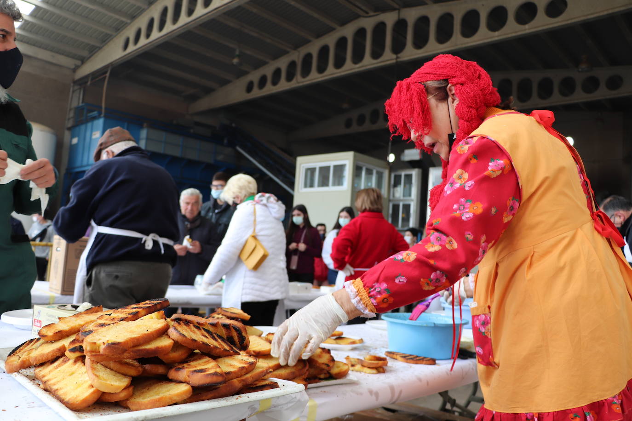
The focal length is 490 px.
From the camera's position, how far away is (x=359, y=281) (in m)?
1.18

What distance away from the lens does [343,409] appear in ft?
4.23

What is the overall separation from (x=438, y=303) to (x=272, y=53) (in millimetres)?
10678

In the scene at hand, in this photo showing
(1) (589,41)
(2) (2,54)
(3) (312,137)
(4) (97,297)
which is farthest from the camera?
(3) (312,137)

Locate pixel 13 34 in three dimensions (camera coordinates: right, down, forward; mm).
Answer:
(-1243, -724, 2000)

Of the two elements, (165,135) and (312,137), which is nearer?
(165,135)

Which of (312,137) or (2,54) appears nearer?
(2,54)

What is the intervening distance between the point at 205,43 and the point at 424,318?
458 inches

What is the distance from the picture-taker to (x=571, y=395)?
1081mm

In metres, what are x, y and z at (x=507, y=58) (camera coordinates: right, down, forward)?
(4.63, -3.67, 11.78)

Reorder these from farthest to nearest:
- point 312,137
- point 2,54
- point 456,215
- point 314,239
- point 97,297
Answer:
point 312,137 → point 314,239 → point 97,297 → point 2,54 → point 456,215

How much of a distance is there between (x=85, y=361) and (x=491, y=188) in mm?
942

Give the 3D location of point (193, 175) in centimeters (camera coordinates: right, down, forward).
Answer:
(-352, -100, 1400)

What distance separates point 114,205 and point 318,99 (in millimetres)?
13576

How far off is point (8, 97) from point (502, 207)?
203 cm

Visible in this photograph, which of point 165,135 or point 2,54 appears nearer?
point 2,54

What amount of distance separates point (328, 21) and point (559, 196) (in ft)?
36.2

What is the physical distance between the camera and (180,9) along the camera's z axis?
1048cm

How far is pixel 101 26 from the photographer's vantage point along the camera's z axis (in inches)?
451

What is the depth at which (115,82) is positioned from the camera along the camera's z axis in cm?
1432

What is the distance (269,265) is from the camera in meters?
3.43

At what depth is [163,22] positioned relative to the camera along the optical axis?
36.8ft

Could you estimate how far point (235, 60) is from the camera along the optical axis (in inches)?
453
